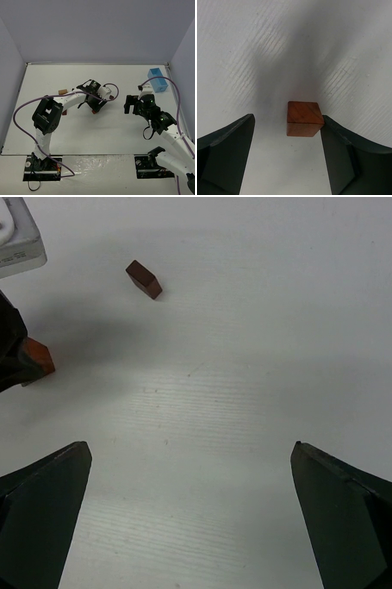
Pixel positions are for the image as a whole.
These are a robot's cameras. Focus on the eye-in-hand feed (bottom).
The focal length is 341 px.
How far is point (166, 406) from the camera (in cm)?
32.8
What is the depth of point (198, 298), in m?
0.338
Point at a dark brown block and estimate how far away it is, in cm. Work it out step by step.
Location: (144, 278)
Endpoints: (129, 264), (159, 293)
Apparent size = √((159 - 129)² + (293 - 264)²) = 42 px
Physical size ≈ 3.8 cm
Distance from the camera = focal length · physical size / apparent size = 341 · 3.8 / 42 = 30.9 cm
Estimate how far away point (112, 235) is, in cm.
36.4
